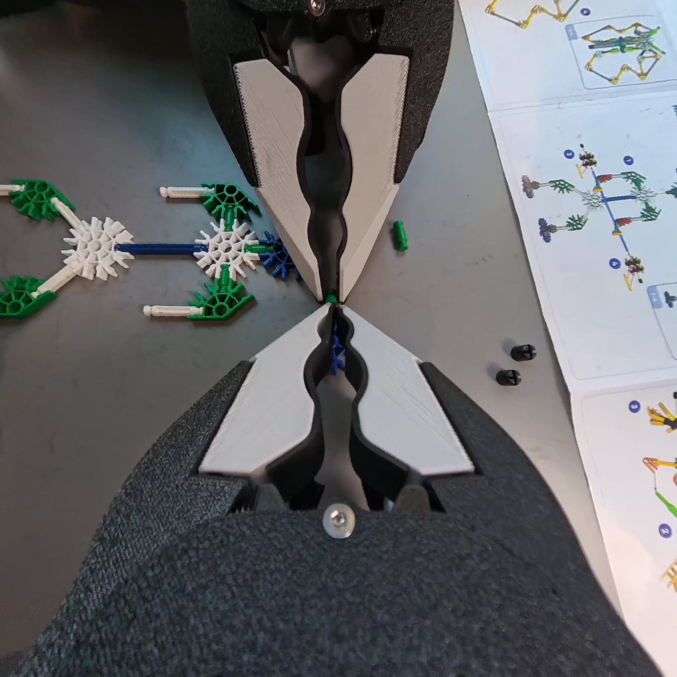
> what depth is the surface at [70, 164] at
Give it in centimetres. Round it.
Estimated at 18 cm.
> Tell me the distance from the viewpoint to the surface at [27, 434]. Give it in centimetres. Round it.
15 cm, roughly.
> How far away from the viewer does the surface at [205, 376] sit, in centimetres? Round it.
It's 16 cm away.
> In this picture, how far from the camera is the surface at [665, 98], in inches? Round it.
8 in, roughly.
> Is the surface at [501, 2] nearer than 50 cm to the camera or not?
yes
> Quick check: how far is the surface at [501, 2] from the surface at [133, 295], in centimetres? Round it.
I'd say 33 cm.
